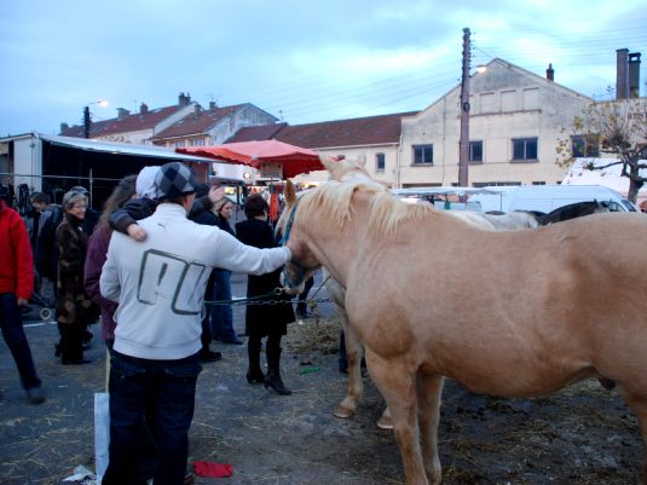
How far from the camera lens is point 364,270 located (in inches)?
105

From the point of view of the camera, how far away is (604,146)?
63.1 feet

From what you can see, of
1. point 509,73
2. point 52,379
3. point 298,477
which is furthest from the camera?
point 509,73

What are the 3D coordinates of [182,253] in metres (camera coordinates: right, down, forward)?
(-0.64, 0.05, 2.26)

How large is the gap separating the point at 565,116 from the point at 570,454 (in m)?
27.0

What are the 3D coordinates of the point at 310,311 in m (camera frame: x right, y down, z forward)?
(-0.23, 1.20, 8.65)

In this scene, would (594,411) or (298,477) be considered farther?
(594,411)

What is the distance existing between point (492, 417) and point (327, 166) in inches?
99.2

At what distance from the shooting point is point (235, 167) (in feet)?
109

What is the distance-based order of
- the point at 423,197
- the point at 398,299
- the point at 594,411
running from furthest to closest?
the point at 423,197, the point at 594,411, the point at 398,299

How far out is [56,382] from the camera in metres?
4.97

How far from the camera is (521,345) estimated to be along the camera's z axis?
83.4 inches

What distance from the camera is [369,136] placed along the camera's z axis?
3307cm

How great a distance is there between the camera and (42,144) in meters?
10.2

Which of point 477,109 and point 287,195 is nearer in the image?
point 287,195

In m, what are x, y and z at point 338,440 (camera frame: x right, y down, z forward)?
(0.11, 1.51, 3.76)

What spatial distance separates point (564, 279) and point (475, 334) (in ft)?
1.44

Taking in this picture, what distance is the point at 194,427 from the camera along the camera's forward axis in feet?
13.1

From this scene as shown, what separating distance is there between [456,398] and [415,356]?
240 centimetres

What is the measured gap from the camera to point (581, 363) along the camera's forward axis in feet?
6.76

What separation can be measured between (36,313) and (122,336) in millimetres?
6879

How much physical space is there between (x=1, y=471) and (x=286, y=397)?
7.30ft

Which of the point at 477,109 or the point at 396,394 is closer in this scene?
the point at 396,394
